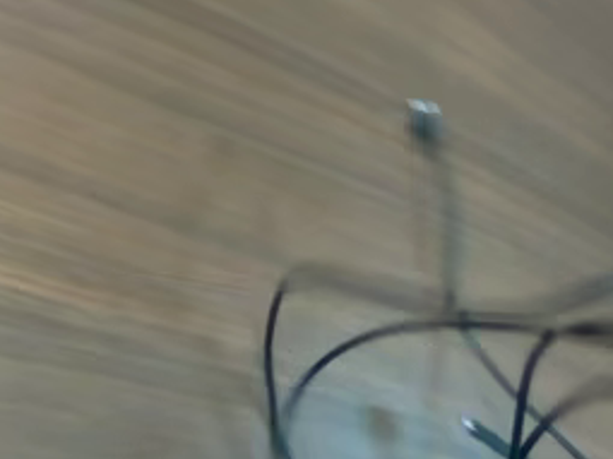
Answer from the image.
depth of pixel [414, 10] approx. 46.0 centimeters
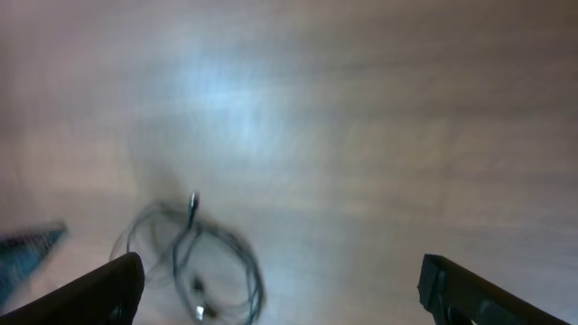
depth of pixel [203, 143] approx. 39.9 centimeters
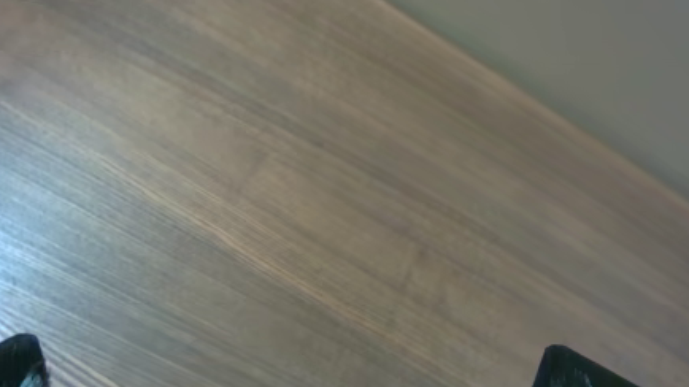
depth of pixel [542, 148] approx. 61.7 centimeters
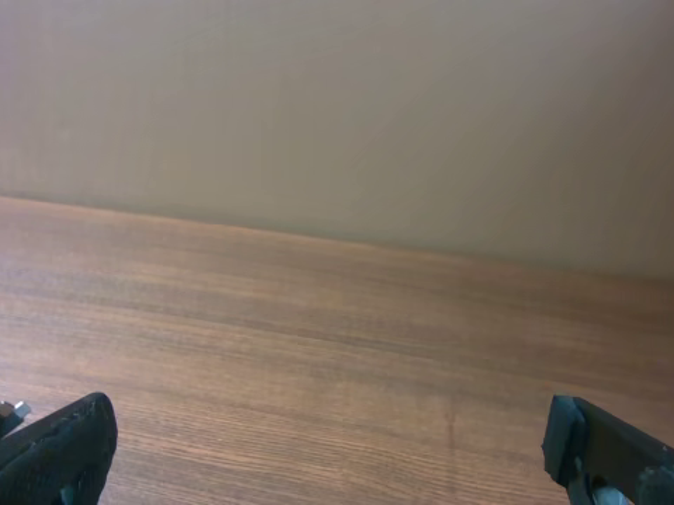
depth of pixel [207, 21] approx. 55.4 centimeters
